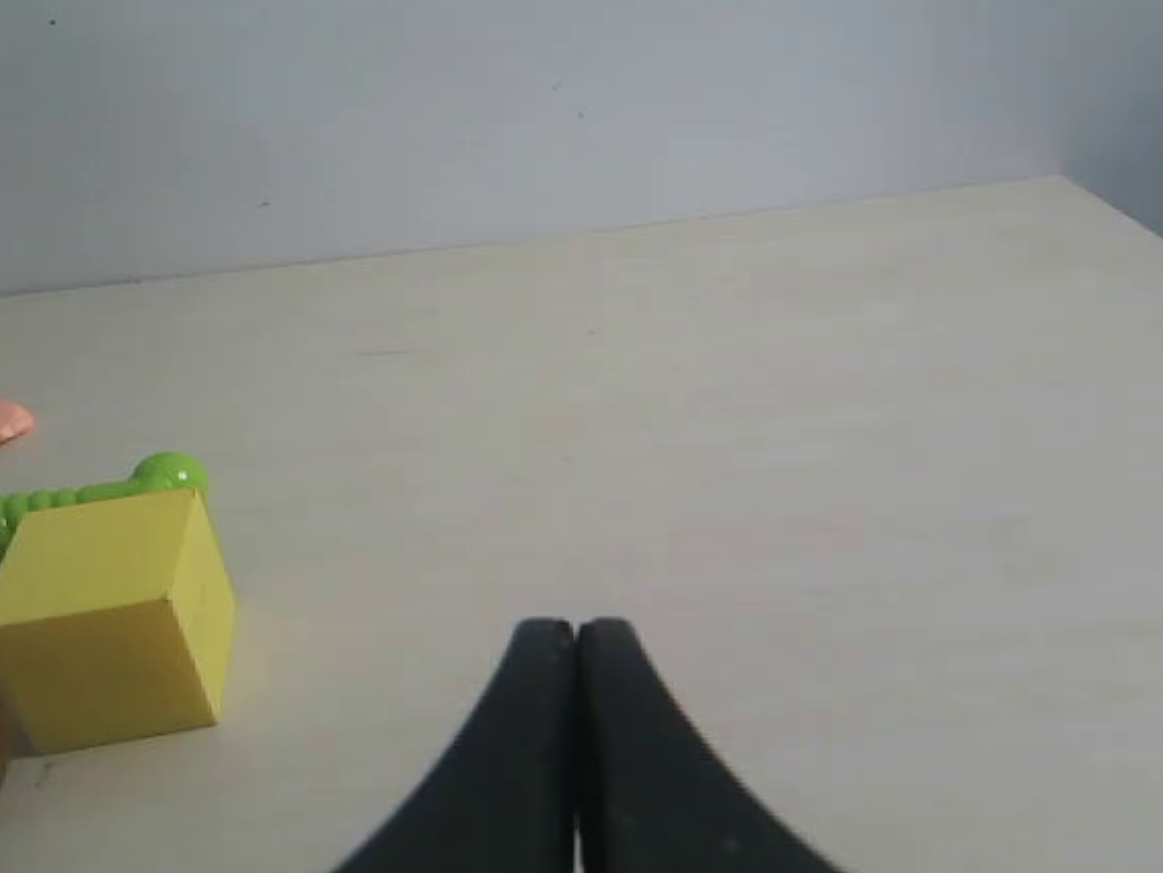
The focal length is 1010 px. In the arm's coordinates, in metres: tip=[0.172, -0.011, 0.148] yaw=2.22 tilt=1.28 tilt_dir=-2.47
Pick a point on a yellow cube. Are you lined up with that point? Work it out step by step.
Yellow cube: pixel (109, 617)
Spot straight below the gripper: below the picture
Error right in the picture ≈ -0.152 m
Error up in the picture ≈ 0.142 m
Picture right, in the arm's axes = (cos(yaw), sin(yaw)) = (cos(2.22), sin(2.22)) = (-0.605, 0.797)
Picture up, in the arm's axes = (-sin(yaw), cos(yaw)) = (-0.797, -0.605)
Move = error right × picture right + error up × picture up = -0.152 × (-0.605, 0.797) + 0.142 × (-0.797, -0.605) = (-0.021, -0.207) m
Target = tip + move = (0.172, -0.011) + (-0.021, -0.207) = (0.151, -0.218) m
Distance to move = √((-0.021)² + (-0.207)²) = 0.208 m
Lined up (within 0.02 m)? 0.208 ≥ 0.02, so no
